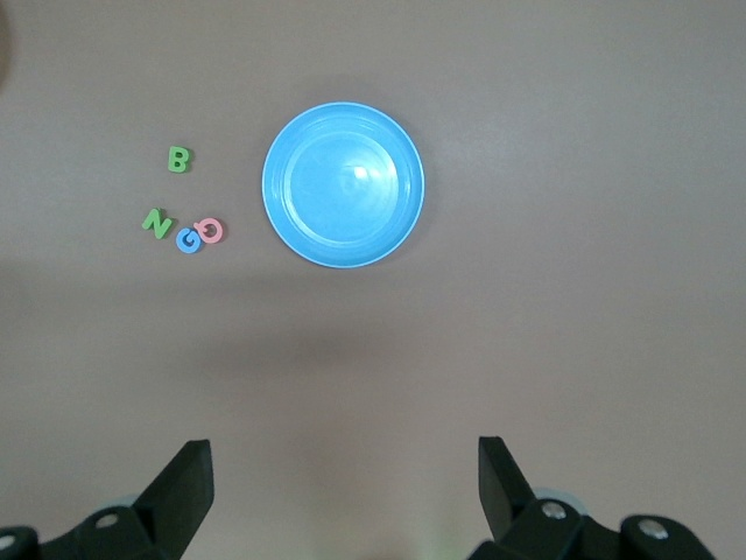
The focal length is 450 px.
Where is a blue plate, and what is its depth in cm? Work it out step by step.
Pixel: (343, 180)
Endpoints: (343, 103), (343, 267)
Size in the image = 267 - 103 = 164 px
True size ≈ 19.7 cm
Distance = focal length · true size / size in the image = 450 · 19.7 / 164 = 54.1 cm
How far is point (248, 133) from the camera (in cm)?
56.5
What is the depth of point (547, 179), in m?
0.558
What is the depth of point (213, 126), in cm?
56.5
